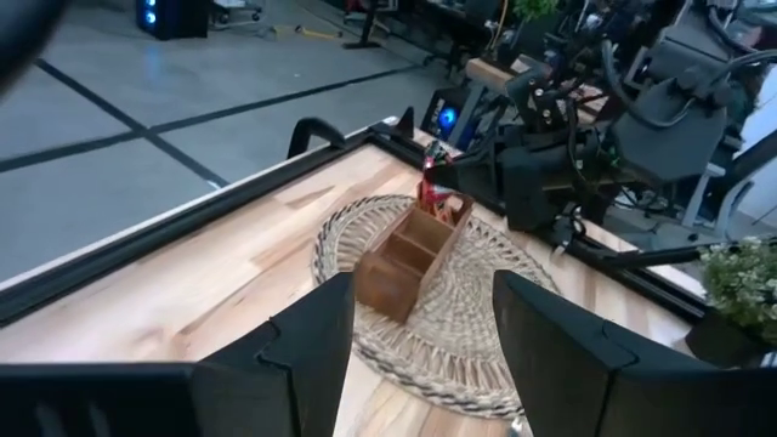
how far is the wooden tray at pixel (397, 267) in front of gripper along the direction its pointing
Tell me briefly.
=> Estimated 29.3cm.
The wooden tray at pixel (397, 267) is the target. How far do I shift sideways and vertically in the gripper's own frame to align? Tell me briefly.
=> It's 0.4cm left and 13.9cm down.
